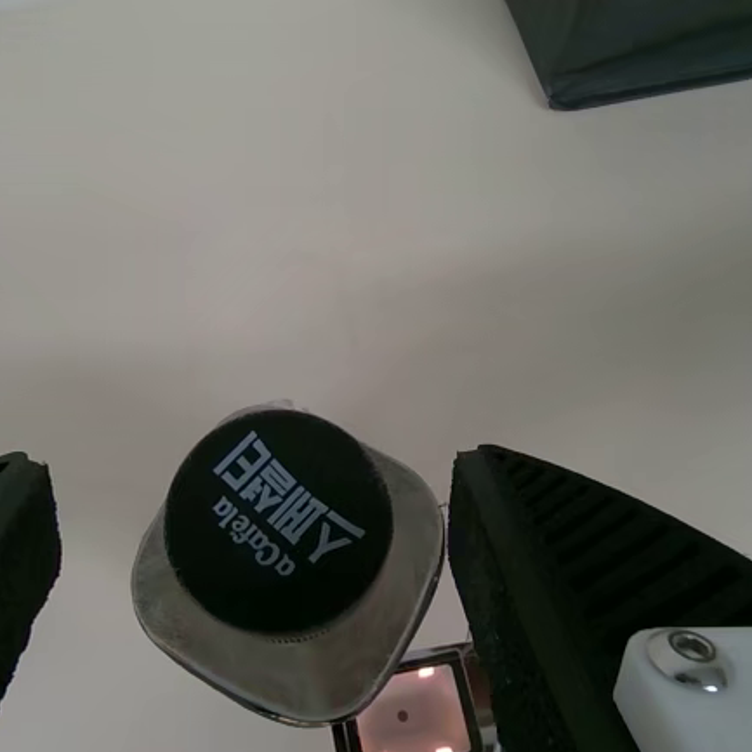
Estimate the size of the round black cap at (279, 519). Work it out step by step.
Physical size ≈ 3.7 cm
Edge pixels: (228, 623), (328, 422)
Size in the image = sqrt((328 - 228)^2 + (623 - 422)^2) = 225 px
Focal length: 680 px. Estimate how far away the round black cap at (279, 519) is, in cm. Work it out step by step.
Distance from the camera = focal length * physical size / size in the image = 680 * 3.7 / 225 = 11.2 cm
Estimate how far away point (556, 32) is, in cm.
33.0
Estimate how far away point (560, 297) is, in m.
0.311
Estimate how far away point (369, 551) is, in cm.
11.0
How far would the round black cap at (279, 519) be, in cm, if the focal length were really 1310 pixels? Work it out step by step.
Distance from the camera = focal length * physical size / size in the image = 1310 * 3.7 / 225 = 21.5 cm
